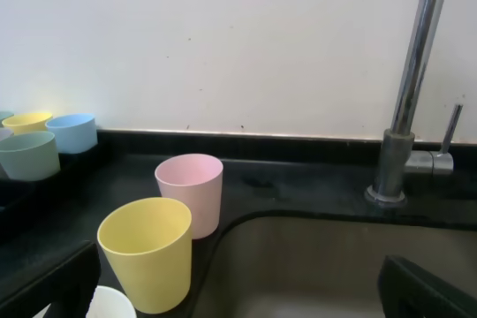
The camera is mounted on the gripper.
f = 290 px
If the photo were rotated a quarter turn clockwise, would the faucet end up nearer the bottom or top?
Options: top | bottom

bottom

Between the claim that the green cup at pixel (x=25, y=151) is further left than the faucet and the claim that the faucet is further left than the green cup at pixel (x=25, y=151), which is mistaken, the second claim or the first claim?
Options: the first claim | the second claim

the second claim

Taking x to grow rightward, would the offset dx = x_object - x_centre for the yellow cup at pixel (x=145, y=230) be negative or positive?
Options: negative | positive

negative

Suppose the pink cup at pixel (x=188, y=175) stays put and the green cup at pixel (x=25, y=151) is blown toward it. Would the green cup at pixel (x=25, y=151) drift to the right in the photo?
Options: no | yes

yes

Does the right half of the photo contain more or less of the yellow cup at pixel (x=145, y=230) than the left half?
Options: more | less

less

To line up the gripper with the pink cup at pixel (x=188, y=175), which way, left or right, should the gripper be moved in the camera's view?
Options: left | right

left

